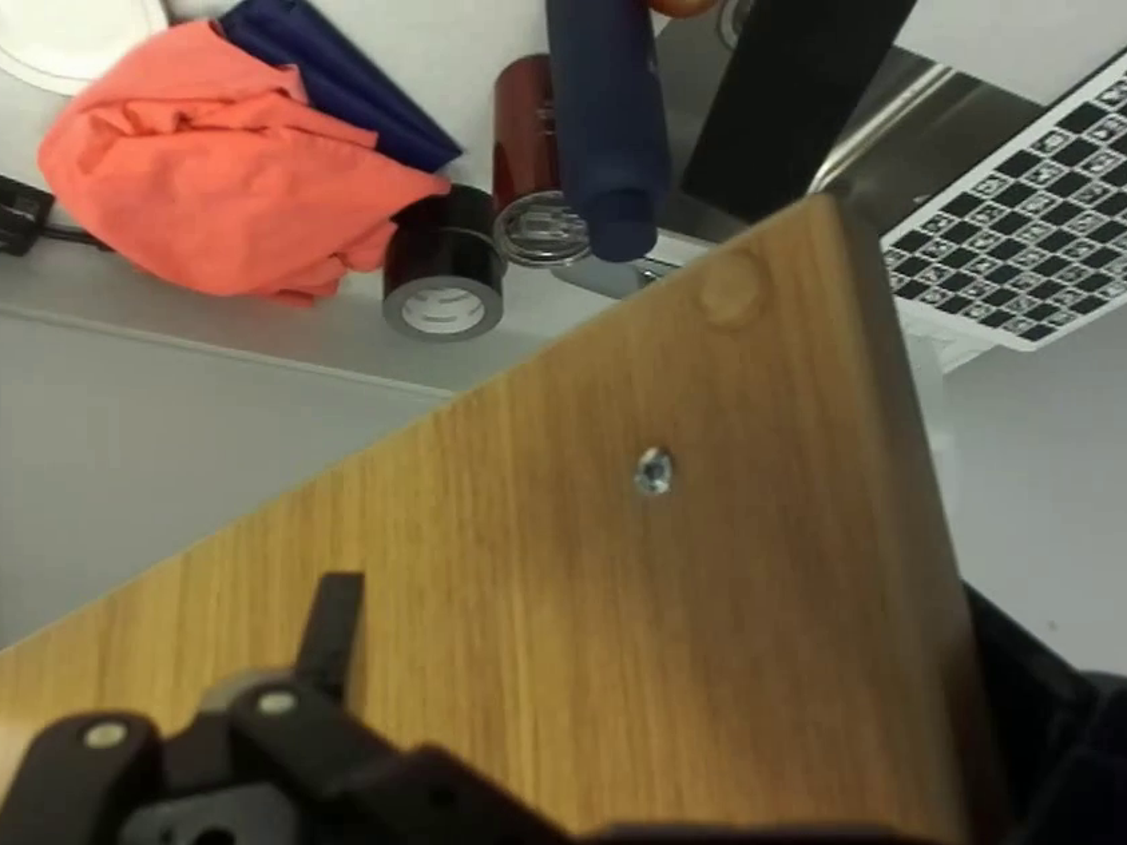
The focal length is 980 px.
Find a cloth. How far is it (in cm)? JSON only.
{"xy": [235, 189], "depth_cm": 84.3}
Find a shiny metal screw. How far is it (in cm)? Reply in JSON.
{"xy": [651, 476], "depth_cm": 16.2}
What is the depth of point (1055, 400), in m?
1.174
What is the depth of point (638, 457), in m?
0.166
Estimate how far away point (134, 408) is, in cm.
92.0
